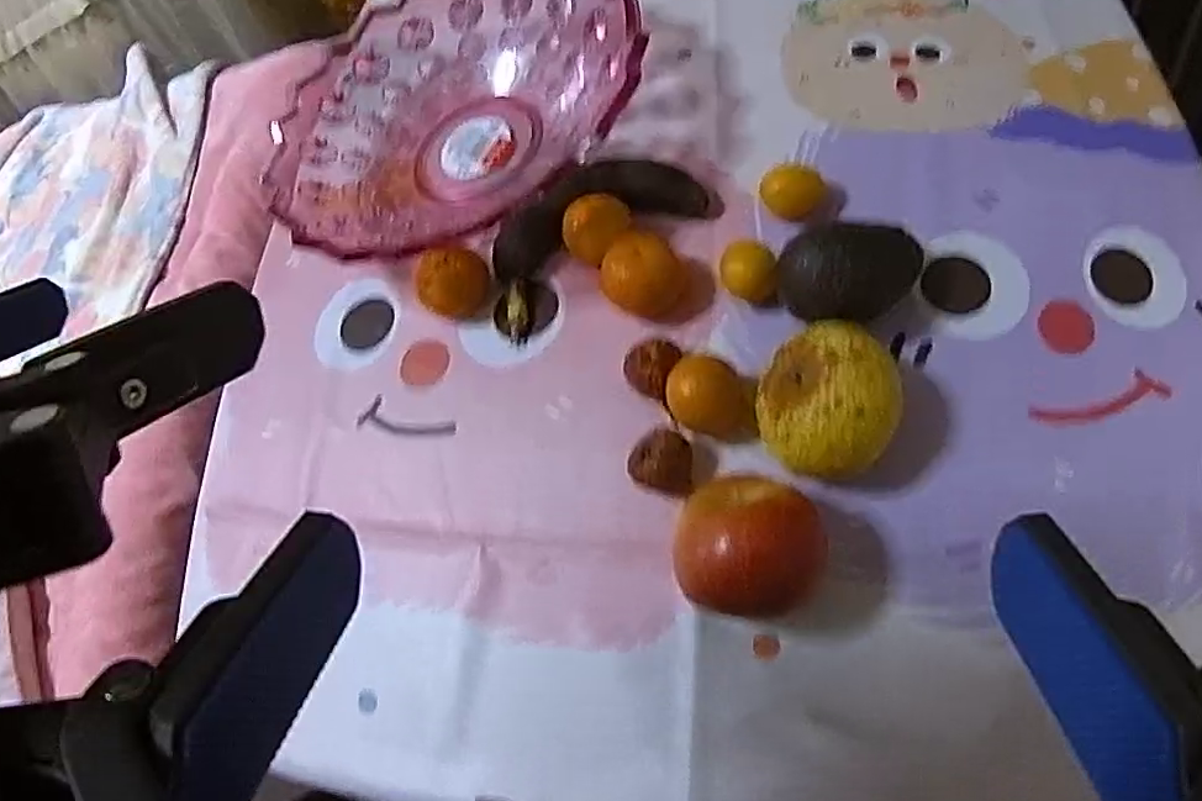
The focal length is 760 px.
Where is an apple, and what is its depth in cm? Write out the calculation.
Pixel: (750, 548)
Edge pixels: (674, 535), (825, 557)
Size in pixels = √((825 - 674)² + (557 - 535)²) = 153 px
Real size ≈ 6.5 cm
Depth = focal length · real size / size in pixels = 760 · 6.5 / 153 = 32.3 cm
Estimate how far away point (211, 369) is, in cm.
12.0
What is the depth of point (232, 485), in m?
0.420
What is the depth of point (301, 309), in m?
0.479
